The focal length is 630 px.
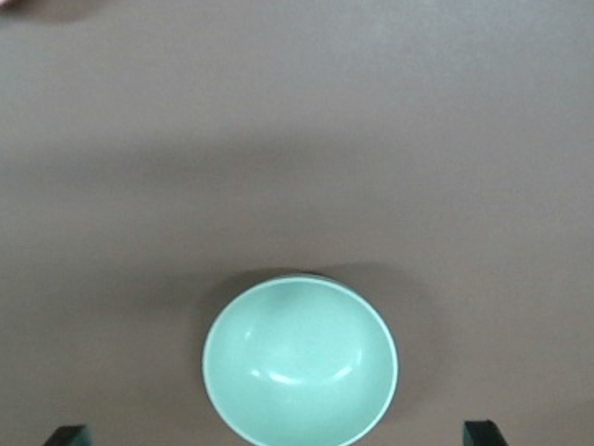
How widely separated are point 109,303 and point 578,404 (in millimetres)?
371

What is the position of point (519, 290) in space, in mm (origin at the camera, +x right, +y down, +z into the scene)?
(167, 50, 466)

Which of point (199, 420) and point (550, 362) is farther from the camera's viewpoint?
point (199, 420)

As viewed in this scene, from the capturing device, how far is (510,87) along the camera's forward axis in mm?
431

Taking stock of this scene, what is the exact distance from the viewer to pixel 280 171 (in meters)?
0.458

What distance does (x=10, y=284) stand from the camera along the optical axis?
1.625 ft

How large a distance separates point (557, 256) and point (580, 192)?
49 mm

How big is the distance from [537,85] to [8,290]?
423 mm

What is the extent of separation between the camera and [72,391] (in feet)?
1.685

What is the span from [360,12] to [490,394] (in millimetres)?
304

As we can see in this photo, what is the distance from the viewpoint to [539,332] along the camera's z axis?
472 mm

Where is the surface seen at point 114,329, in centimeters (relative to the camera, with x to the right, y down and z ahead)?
(-14.1, 8.3, 49.8)

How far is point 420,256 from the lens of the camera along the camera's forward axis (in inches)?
18.34

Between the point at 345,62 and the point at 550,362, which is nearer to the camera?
the point at 345,62

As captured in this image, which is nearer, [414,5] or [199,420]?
[414,5]

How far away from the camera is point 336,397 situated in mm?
487

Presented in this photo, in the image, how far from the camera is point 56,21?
444 millimetres

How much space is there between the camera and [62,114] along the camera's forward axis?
0.460m

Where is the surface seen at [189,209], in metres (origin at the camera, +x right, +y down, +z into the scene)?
(-0.079, -0.011, 0.470)

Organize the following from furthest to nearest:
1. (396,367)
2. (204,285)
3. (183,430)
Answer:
(183,430)
(204,285)
(396,367)

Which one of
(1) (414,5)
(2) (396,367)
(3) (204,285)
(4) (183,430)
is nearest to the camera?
(1) (414,5)

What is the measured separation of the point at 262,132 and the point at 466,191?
153 mm

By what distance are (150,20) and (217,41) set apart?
0.160 ft
